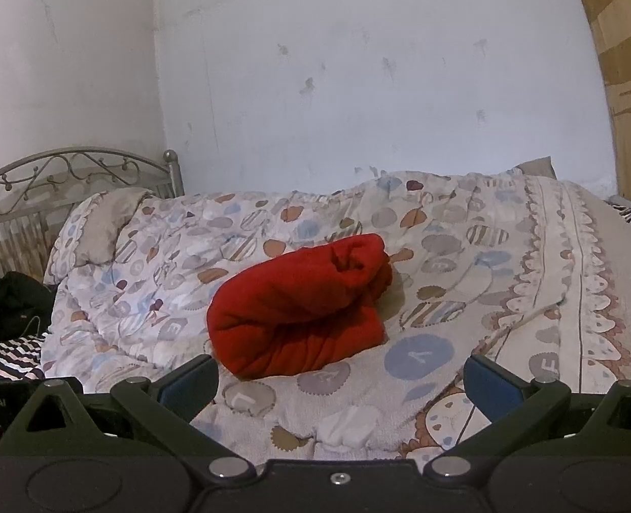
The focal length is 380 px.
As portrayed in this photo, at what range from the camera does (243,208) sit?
1018 mm

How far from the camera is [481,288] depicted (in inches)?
17.59

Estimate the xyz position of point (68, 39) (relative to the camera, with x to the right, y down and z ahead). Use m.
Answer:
(-1.296, -1.120, 1.406)

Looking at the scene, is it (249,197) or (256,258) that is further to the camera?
(249,197)

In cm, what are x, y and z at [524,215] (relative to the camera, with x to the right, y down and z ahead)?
(40.0, -8.1, 64.9)

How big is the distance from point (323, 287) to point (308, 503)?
12.28 inches

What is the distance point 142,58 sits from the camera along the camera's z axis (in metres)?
1.90

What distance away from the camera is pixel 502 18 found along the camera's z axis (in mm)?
1264

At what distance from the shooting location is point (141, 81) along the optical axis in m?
1.90

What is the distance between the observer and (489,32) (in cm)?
131.0

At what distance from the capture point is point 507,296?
0.40 meters

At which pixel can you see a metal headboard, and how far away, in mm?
(63,175), 1439 mm

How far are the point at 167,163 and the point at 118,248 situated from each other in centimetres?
123.3

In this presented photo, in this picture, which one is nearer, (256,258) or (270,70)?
(256,258)

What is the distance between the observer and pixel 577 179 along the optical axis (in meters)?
1.32

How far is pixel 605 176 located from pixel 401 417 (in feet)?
5.32

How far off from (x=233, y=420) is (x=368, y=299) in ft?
0.61

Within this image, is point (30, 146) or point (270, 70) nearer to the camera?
point (30, 146)
